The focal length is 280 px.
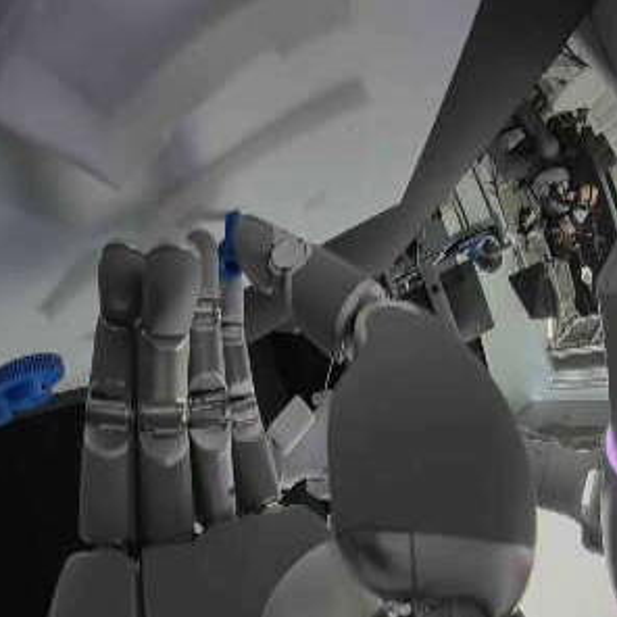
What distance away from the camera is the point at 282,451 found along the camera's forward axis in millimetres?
289

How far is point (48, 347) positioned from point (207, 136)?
0.16 meters

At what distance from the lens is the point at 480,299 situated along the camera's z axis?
1.25 metres

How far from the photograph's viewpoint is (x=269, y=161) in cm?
11.4

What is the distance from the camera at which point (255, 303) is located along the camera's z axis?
36.4 cm

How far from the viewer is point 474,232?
1171 millimetres

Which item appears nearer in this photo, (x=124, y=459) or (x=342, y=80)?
(x=124, y=459)

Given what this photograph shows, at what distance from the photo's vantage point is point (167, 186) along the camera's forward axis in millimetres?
97

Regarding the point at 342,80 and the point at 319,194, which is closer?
the point at 342,80

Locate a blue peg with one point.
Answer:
(230, 240)

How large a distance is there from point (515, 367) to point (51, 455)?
4036 millimetres

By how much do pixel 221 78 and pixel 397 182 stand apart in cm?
16.9

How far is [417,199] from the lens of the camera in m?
0.27

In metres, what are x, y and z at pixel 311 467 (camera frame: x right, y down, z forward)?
(0.005, 0.145, 0.298)

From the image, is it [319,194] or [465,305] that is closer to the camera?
[319,194]

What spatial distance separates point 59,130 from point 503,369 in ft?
12.60

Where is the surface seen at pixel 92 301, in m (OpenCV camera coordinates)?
(-0.123, -0.006, 0.131)

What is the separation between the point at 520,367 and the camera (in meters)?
2.88
